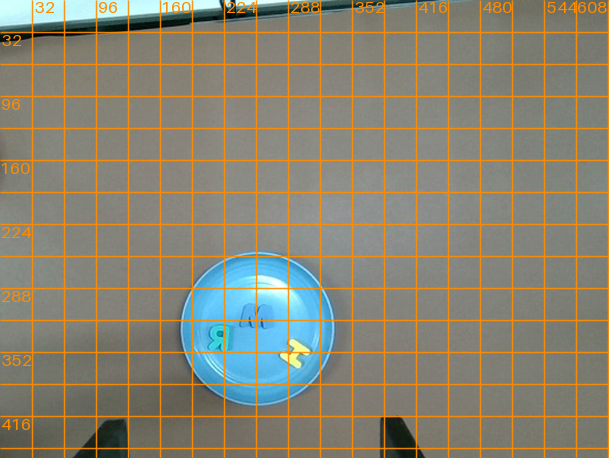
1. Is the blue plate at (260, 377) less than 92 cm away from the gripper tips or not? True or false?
true
